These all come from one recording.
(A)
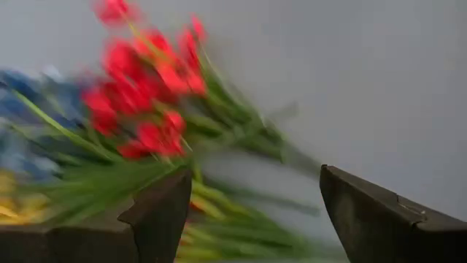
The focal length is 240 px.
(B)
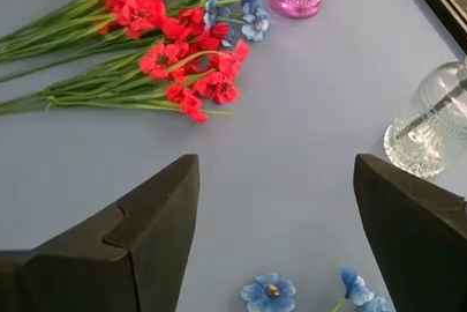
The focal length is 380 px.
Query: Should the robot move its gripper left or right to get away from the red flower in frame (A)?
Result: right
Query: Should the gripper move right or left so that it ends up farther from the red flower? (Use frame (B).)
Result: right
